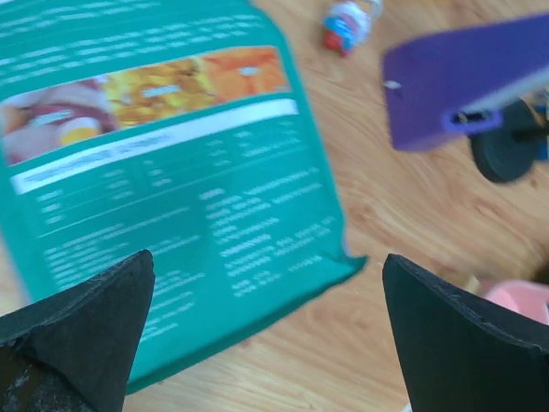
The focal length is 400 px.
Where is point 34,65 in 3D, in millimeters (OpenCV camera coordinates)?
(-128, -75, 213)

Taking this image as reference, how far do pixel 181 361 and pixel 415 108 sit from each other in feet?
1.029

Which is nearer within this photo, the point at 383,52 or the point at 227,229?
the point at 227,229

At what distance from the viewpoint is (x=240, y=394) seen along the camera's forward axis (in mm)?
351

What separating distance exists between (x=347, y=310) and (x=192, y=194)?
0.771 ft

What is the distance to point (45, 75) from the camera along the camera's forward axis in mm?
214

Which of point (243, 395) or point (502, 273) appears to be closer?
point (243, 395)

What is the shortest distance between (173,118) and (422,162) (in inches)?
12.09

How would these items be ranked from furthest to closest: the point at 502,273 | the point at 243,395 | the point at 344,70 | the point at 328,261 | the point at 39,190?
the point at 502,273 → the point at 344,70 → the point at 243,395 → the point at 328,261 → the point at 39,190

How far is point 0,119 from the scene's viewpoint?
0.209 meters

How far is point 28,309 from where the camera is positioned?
0.297 ft

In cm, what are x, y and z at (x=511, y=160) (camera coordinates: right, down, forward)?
(28.2, -5.4, 48.0)

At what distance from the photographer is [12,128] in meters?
0.209

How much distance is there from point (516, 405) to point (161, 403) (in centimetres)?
31.4

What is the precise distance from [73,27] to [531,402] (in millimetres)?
257

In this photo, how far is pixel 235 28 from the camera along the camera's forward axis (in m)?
0.261

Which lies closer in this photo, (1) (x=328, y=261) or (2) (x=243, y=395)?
(1) (x=328, y=261)

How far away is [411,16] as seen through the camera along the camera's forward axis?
446 mm

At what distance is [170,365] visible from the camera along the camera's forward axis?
22.9 centimetres

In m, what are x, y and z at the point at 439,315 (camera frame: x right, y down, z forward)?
(0.042, 0.028, 0.102)

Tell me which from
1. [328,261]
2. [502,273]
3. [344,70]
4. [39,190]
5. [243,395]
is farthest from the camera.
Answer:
[502,273]

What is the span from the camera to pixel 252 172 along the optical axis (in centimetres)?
24.6

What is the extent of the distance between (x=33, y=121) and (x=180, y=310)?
0.127m
